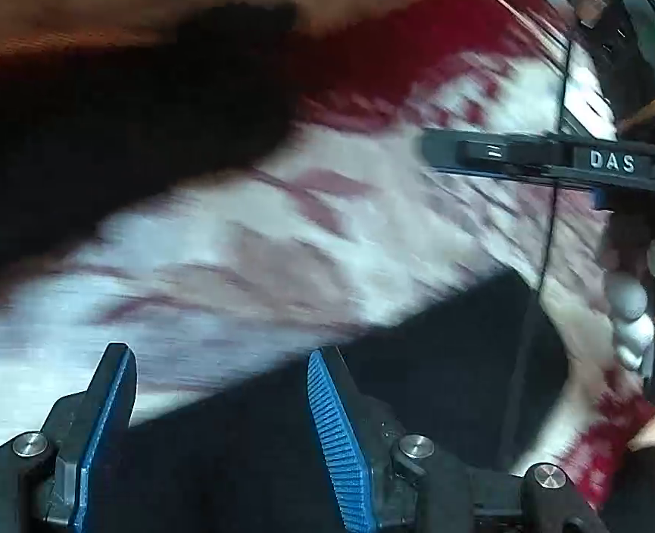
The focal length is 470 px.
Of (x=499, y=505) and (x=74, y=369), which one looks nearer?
(x=499, y=505)

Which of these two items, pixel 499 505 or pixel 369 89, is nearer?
pixel 499 505

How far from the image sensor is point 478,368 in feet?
0.883

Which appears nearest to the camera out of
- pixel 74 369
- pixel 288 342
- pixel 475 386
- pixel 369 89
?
pixel 74 369

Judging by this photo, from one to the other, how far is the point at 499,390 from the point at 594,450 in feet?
0.421

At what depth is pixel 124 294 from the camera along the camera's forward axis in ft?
0.615

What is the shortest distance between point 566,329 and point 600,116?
0.215 metres

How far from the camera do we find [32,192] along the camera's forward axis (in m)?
0.189

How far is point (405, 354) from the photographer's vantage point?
248mm

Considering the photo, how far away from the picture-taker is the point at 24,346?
0.156 m

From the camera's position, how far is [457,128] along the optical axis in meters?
0.431

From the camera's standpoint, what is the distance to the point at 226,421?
7.03 inches

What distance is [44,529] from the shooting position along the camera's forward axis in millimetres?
56

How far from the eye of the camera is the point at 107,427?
0.270 feet

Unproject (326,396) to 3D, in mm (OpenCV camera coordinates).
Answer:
(1, 30, 107)

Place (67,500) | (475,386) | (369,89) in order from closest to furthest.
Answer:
(67,500) → (475,386) → (369,89)

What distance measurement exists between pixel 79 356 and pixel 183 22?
22.8 centimetres

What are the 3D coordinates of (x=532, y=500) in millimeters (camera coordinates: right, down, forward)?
(40, 42, 72)

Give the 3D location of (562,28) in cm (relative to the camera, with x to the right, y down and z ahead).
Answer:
(35.4, -32.0, 54.1)

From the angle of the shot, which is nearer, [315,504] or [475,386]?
[315,504]

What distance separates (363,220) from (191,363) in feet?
0.506

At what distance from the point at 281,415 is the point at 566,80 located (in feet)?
1.434
